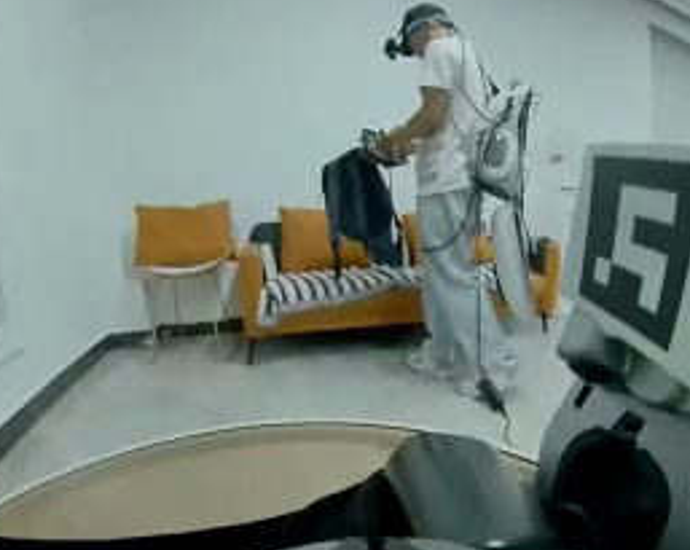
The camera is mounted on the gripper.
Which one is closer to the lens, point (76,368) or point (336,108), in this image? point (76,368)
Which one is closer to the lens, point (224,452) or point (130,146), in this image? point (224,452)
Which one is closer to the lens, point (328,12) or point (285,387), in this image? point (285,387)
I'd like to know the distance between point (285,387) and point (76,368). ~1.03m
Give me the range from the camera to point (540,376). ~1.60m
